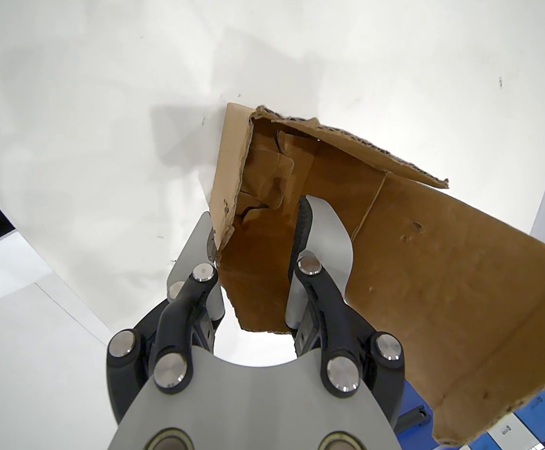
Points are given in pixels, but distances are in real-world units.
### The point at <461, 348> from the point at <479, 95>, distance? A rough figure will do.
Around 253 mm.

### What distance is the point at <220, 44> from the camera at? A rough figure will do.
Around 145 mm.

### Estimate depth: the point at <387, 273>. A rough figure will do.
Around 121 mm.

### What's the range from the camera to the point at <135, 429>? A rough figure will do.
Around 50 mm.

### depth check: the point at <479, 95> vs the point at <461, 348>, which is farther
The point at <479, 95>.

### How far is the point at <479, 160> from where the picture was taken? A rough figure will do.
Around 256 mm.

